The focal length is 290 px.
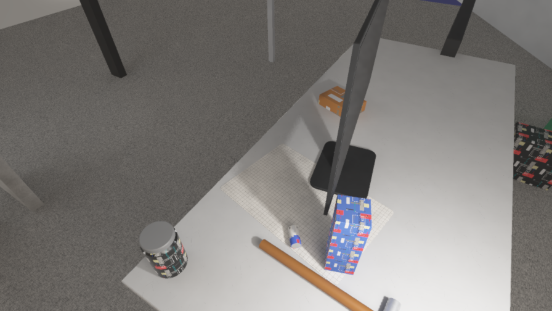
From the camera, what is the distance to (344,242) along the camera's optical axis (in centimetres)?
58.5

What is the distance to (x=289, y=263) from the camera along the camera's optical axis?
66.9cm

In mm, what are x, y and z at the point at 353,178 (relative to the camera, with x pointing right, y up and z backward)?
(231, -67, -872)

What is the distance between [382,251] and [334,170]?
32.7 cm

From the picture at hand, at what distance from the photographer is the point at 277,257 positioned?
68.3cm

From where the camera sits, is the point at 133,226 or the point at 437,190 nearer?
the point at 437,190

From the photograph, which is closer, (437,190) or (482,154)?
(437,190)

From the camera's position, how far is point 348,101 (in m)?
0.42

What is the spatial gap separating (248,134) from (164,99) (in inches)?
33.35

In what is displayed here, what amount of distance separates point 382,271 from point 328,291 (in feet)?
0.48

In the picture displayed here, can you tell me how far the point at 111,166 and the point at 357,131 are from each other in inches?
60.64

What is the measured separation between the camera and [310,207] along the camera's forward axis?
2.655 ft

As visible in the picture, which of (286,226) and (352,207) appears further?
(286,226)

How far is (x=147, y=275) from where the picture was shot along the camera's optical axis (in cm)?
67.5

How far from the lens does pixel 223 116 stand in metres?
2.20

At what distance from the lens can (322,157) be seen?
0.94m

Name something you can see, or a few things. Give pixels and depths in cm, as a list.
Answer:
- battery (294,236): 71.4 cm
- jar (163,249): 59.2 cm
- box (348,234): 56.2 cm
- monitor (356,156): 93.9 cm

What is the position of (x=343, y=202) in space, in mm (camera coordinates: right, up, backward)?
(133, -93, -573)
